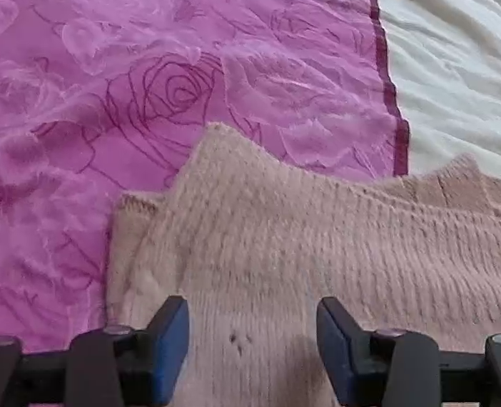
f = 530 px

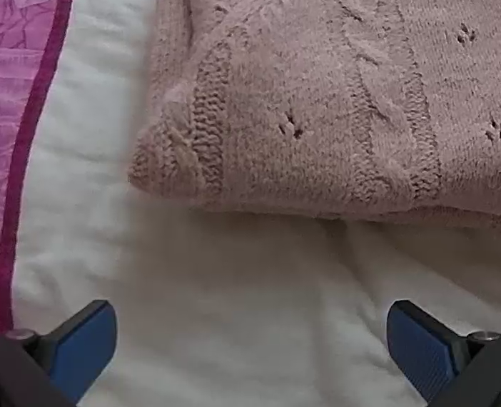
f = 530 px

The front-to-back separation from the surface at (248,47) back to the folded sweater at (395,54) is 2.8 centimeters.
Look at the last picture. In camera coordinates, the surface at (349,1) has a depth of 19.8 centimeters.
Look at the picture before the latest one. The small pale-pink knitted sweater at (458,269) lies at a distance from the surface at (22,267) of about 18.4 centimeters.
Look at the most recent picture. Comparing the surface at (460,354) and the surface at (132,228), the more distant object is the surface at (132,228).
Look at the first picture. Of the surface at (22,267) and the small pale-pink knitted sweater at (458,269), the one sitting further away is the small pale-pink knitted sweater at (458,269).
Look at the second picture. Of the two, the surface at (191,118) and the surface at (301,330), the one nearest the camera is the surface at (191,118).
